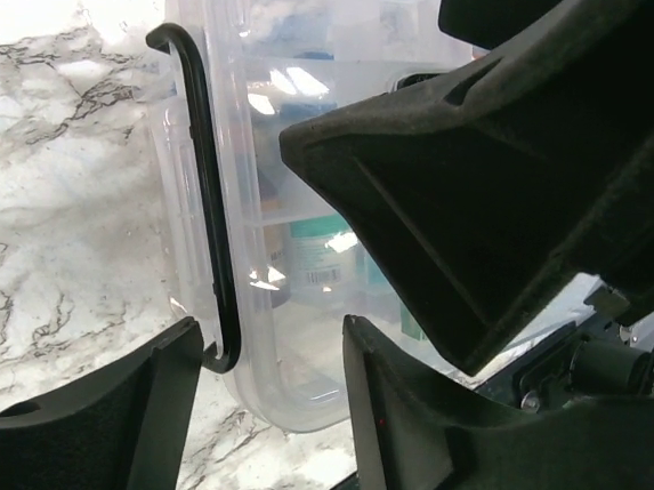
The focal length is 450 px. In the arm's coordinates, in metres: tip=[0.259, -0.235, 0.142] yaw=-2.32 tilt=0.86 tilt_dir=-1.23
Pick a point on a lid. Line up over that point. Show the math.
Lid: at (290, 57)
Going straight down, the gripper lands at: (271, 325)
Error right in the image ≈ 0.073 m
Error up in the image ≈ 0.128 m
Image right, in the arm's axes = (cos(yaw), sin(yaw)) = (cos(-2.32), sin(-2.32)) = (-0.681, -0.732)
Image up, in the arm's axes = (-sin(yaw), cos(yaw)) = (0.732, -0.681)
Move = error right * image right + error up * image up = 0.073 * (-0.681, -0.732) + 0.128 * (0.732, -0.681) = (0.044, -0.141) m
Target = tip + move = (0.259, -0.235) + (0.044, -0.141) = (0.303, -0.376) m
Length of the move = sqrt(0.044^2 + (-0.141)^2) = 0.148 m
Already lined up (within 0.02 m)? 0.148 >= 0.02, so no
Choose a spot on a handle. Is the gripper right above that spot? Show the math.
Handle: at (170, 34)
Going straight down, the gripper lands at: (271, 325)
Error right in the image ≈ -0.029 m
Error up in the image ≈ 0.087 m
Image right, in the arm's axes = (cos(yaw), sin(yaw)) = (cos(-2.32), sin(-2.32)) = (-0.681, -0.732)
Image up, in the arm's axes = (-sin(yaw), cos(yaw)) = (0.732, -0.681)
Move = error right * image right + error up * image up = -0.029 * (-0.681, -0.732) + 0.087 * (0.732, -0.681) = (0.083, -0.038) m
Target = tip + move = (0.259, -0.235) + (0.083, -0.038) = (0.342, -0.273) m
Length of the move = sqrt(0.083^2 + (-0.038)^2) = 0.091 m
Lined up (within 0.02 m)? 0.091 >= 0.02, so no
